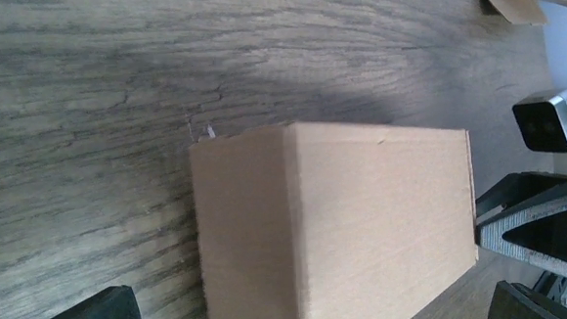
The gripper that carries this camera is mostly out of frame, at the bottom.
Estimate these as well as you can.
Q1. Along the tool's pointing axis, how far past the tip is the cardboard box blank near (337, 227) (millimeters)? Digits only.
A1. 45

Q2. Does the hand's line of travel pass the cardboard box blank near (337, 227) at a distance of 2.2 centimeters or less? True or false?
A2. True

